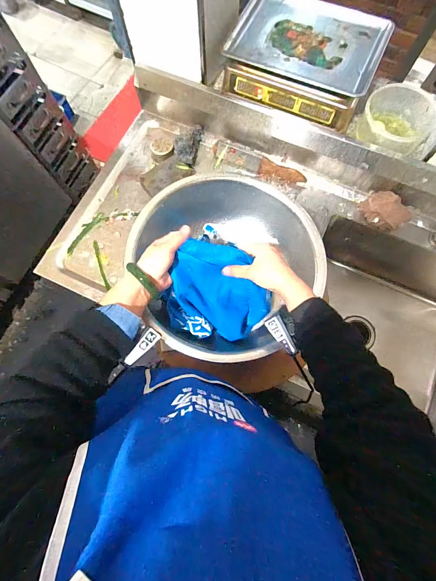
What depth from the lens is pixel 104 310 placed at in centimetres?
40.2

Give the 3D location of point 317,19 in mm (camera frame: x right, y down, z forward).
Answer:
(238, -652, 684)

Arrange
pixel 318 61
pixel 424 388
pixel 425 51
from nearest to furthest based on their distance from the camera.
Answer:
1. pixel 318 61
2. pixel 424 388
3. pixel 425 51

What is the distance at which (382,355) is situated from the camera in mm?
914

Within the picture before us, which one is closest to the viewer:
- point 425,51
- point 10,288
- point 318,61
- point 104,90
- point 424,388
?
point 318,61

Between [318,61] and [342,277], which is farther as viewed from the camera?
[342,277]

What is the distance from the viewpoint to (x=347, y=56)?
0.641 metres

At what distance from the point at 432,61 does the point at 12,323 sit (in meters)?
2.671

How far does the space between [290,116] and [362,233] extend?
15.65 inches

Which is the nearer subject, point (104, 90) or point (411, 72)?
point (411, 72)

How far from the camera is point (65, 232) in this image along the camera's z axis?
732 mm

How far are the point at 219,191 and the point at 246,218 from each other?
0.290 ft

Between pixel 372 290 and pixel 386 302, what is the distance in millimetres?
62

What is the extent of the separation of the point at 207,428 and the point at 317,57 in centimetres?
79.7

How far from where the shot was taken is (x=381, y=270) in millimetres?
916

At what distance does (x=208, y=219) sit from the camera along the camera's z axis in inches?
26.57

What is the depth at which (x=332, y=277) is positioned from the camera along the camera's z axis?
0.943m

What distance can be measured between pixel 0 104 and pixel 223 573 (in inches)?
58.42

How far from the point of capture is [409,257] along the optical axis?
81.8 centimetres

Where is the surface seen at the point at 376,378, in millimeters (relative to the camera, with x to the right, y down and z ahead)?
(205, 113, 369)

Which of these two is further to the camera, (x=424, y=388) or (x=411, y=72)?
(x=411, y=72)

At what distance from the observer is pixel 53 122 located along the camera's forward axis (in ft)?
4.248

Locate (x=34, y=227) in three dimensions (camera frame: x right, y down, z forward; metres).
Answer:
(-0.837, -0.289, 1.303)
